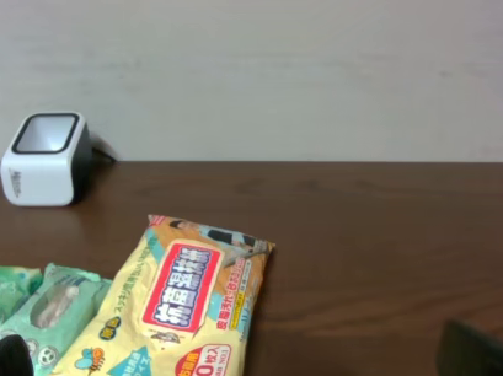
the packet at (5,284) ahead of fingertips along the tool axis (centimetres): 20
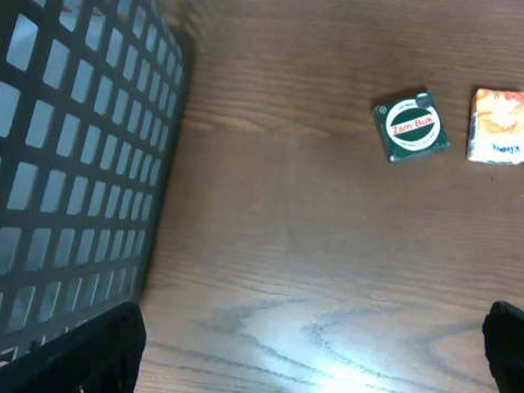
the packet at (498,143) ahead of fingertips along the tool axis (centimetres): 28
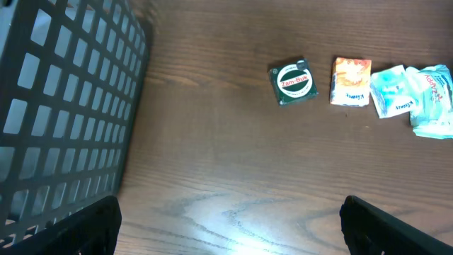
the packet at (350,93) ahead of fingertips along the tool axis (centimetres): 28
